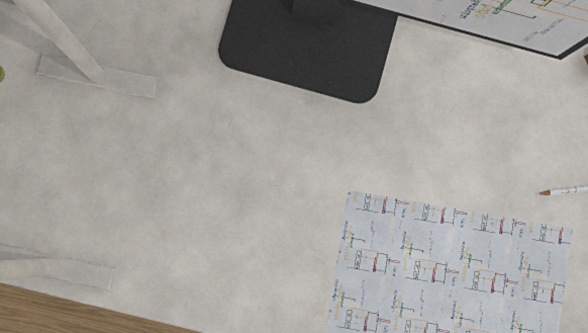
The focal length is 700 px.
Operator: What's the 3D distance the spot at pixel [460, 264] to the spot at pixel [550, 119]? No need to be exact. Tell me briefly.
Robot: ~9 inches
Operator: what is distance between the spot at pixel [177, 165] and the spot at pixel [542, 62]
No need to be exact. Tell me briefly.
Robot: Approximately 20 inches.
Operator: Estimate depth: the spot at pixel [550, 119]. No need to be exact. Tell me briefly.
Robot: 37 inches or so.
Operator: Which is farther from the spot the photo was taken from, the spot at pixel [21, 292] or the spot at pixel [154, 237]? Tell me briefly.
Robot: That would be the spot at pixel [21, 292].
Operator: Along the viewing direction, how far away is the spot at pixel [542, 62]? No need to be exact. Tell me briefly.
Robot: It's roughly 38 inches from the lens.
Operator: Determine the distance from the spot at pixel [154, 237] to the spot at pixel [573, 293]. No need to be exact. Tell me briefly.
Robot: Around 22 inches, point to point.
